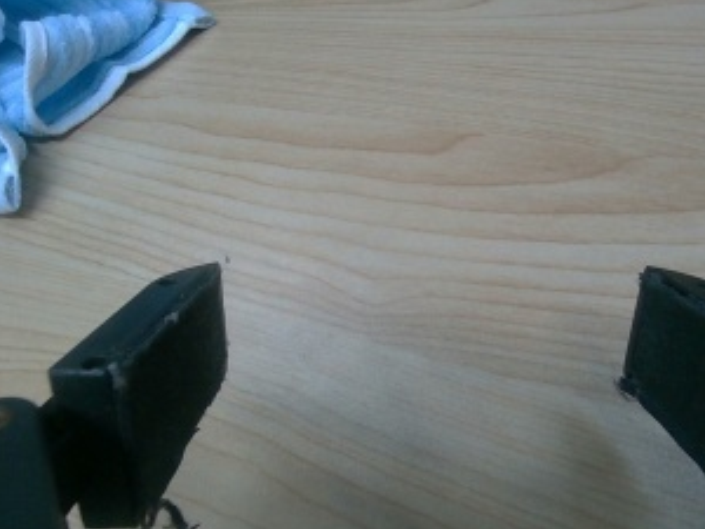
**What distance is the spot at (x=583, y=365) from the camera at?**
approx. 11.9 cm

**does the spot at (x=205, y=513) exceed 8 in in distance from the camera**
nope

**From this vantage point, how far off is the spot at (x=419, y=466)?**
approx. 11.1 cm

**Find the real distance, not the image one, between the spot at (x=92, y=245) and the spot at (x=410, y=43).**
approx. 14.9 cm

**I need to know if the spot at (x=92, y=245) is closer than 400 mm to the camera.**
yep

